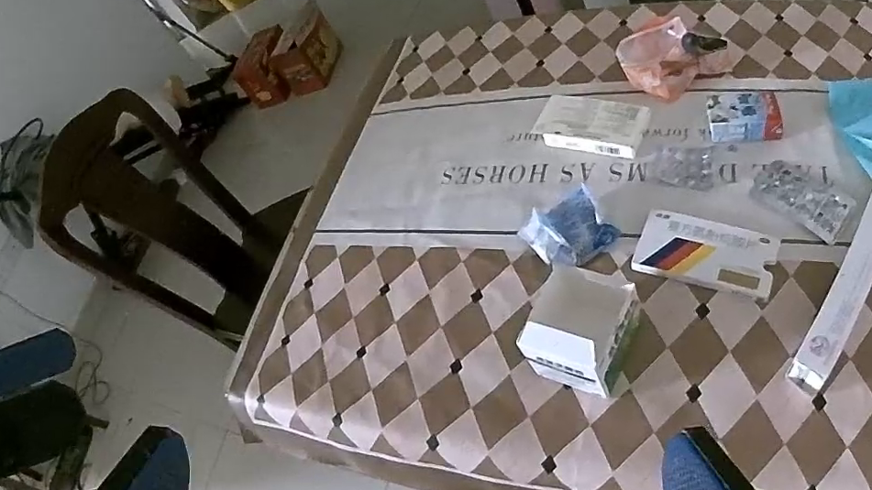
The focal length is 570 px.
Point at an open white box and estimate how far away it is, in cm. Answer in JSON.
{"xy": [579, 332], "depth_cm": 47.7}
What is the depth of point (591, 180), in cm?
66.7
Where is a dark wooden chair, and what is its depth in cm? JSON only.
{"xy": [156, 216], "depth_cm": 121.5}
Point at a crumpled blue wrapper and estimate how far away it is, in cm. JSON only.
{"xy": [568, 225], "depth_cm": 60.1}
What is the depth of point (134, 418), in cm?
189.6
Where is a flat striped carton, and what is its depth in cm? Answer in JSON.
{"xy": [706, 257], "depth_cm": 54.0}
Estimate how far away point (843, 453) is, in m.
0.39
